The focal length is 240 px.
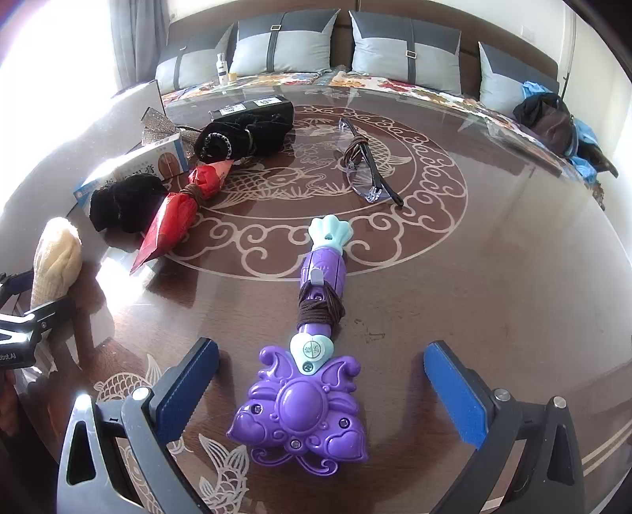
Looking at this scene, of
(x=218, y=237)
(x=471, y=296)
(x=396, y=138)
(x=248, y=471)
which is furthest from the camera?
(x=396, y=138)

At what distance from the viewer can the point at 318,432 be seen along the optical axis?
0.250ft

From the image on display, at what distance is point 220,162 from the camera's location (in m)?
0.179

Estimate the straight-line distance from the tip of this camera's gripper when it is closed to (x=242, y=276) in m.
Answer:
0.059

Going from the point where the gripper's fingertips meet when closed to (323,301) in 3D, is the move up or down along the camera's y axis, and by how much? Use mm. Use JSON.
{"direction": "up", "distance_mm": 24}

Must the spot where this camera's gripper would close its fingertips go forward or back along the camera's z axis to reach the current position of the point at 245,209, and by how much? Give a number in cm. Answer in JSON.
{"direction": "forward", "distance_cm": 4.6}

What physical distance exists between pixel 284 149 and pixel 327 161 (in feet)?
0.178

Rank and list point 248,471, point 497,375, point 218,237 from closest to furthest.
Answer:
point 248,471
point 497,375
point 218,237

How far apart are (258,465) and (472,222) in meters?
0.221

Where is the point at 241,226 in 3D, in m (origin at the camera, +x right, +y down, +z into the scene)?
(-0.056, -0.032, 0.164)

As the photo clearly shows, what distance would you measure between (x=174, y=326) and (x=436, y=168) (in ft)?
0.880

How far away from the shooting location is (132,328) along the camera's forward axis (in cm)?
11.7

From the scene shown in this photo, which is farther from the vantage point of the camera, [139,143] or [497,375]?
[139,143]

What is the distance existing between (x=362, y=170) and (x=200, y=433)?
0.227 meters

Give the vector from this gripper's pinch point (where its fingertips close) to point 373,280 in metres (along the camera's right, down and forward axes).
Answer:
(0.030, -0.031, 0.010)

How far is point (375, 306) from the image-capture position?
12.9cm

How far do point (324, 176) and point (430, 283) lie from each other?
12.6cm

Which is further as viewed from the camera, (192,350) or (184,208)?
(184,208)

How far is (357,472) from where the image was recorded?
8.0 centimetres

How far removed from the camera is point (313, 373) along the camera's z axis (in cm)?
9.2

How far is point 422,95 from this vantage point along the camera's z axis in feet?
2.312

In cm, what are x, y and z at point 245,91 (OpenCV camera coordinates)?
(-17.6, -42.5, 43.8)

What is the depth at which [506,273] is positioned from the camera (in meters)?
0.142

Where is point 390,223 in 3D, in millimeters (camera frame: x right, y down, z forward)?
(50, -34, 166)

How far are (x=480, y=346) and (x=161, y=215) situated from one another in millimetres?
212

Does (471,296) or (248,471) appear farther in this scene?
(471,296)

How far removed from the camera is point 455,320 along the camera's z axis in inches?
4.86
